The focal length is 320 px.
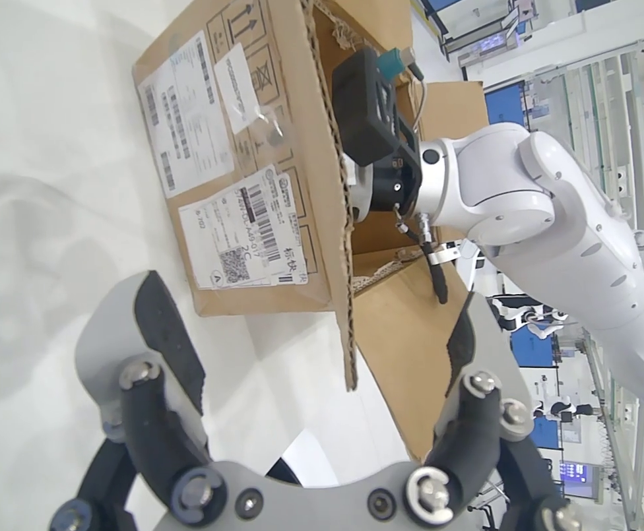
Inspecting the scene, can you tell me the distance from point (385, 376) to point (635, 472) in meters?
9.027

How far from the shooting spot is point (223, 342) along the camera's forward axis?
31.9 cm

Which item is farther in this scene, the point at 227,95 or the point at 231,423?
the point at 231,423

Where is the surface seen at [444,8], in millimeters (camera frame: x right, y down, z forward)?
(1658, -3514, 4303)

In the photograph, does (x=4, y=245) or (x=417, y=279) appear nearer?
(x=4, y=245)

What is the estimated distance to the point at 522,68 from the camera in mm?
5836

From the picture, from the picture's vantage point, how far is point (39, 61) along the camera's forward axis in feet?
0.708

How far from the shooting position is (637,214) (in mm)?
6455

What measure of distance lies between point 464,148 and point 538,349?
24.225 ft

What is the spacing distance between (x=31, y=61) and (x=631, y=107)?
8995mm

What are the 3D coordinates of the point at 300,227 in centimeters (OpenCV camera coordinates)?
(-1.3, -2.4, 20.4)

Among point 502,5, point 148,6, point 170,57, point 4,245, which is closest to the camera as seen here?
point 4,245

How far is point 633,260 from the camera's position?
26.8 cm

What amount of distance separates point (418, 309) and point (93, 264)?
0.906 ft

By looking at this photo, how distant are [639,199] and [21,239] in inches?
367.54

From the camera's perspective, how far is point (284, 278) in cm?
22.4

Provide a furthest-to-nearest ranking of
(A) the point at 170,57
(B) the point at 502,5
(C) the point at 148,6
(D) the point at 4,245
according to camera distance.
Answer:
(B) the point at 502,5 → (C) the point at 148,6 → (A) the point at 170,57 → (D) the point at 4,245

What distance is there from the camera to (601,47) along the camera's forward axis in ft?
16.387

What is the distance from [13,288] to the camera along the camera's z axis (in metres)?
0.191

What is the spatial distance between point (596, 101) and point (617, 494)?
7.742 metres

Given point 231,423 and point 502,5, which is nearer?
point 231,423

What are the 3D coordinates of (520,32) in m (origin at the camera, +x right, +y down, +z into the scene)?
(3.562, -4.199, 5.602)

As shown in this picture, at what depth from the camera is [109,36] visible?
0.852 feet
